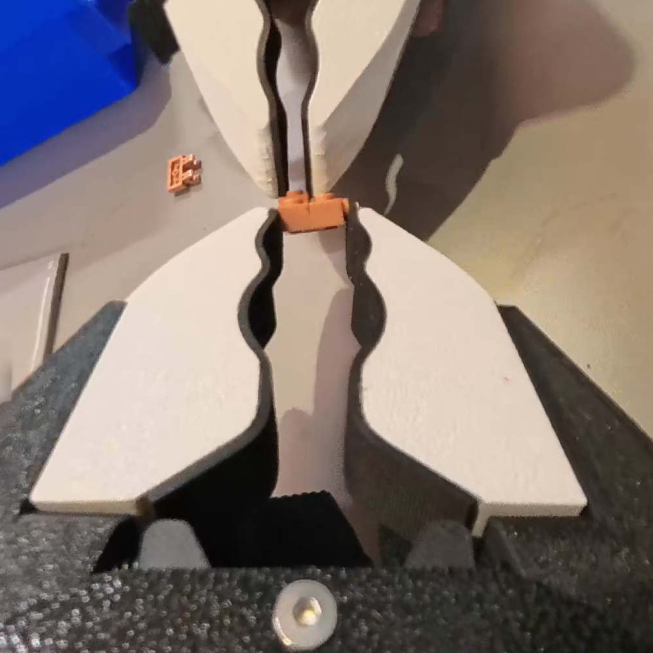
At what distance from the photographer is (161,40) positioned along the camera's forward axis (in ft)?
0.570

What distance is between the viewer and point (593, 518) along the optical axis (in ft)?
0.215

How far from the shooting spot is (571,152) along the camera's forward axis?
0.155 meters

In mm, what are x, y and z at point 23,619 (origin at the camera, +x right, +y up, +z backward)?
(-28, -26, -52)

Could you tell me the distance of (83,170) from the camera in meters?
0.246

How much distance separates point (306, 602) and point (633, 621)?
1.28 inches

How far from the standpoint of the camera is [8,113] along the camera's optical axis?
241 mm

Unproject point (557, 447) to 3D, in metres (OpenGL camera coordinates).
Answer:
(0.030, -0.015, -0.072)

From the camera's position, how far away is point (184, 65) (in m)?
0.240

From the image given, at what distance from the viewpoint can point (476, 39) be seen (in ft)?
0.586

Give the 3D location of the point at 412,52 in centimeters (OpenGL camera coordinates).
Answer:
(3.2, 10.7, -18.8)

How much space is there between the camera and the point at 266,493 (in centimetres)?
8.1

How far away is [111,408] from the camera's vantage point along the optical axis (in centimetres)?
7.5
